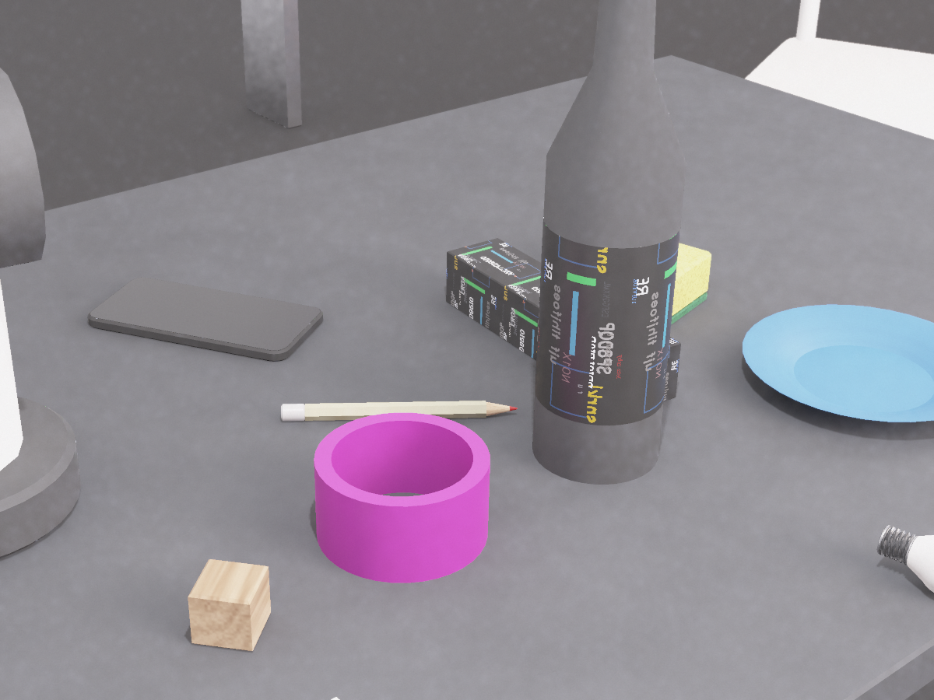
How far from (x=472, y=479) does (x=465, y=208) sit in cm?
48.8

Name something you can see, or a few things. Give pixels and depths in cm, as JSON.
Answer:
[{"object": "pencil", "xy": [390, 407], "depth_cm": 90.2}, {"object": "plate", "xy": [847, 360], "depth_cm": 98.0}]

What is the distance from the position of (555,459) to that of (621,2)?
266mm

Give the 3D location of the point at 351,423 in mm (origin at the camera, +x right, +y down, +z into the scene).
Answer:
(-64, 41, 809)

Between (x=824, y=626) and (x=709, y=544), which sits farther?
(x=709, y=544)

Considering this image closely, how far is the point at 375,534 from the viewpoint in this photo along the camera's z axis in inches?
29.43

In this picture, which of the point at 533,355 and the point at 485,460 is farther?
the point at 533,355

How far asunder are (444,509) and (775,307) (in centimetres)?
40.7

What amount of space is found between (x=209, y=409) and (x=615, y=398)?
262mm

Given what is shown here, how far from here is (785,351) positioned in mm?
980

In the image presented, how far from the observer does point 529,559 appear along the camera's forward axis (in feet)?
2.561

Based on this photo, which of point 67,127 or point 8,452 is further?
point 67,127

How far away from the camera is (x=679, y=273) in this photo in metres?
1.018

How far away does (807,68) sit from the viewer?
6.903 ft

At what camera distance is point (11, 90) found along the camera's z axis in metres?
0.714

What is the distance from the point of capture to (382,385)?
94.5 centimetres

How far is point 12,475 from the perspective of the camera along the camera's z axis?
30.67 inches

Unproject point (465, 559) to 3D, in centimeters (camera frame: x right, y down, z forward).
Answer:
(-0.1, 11.1, 77.1)
